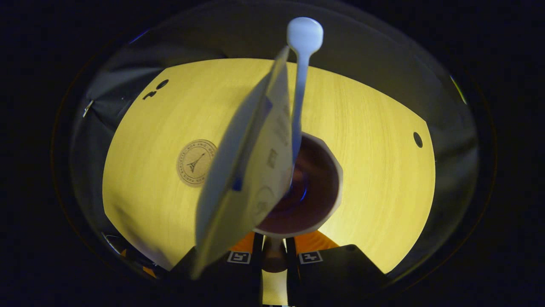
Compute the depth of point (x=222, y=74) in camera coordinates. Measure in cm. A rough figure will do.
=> approximately 28 cm
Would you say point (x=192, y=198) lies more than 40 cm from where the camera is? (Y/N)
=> N
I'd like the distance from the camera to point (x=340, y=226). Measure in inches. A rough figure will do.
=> approximately 7 in
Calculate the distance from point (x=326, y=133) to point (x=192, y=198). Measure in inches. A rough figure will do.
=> approximately 11 in
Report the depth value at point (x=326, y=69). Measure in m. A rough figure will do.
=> approximately 0.27 m
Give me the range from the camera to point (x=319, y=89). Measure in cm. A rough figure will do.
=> approximately 27 cm
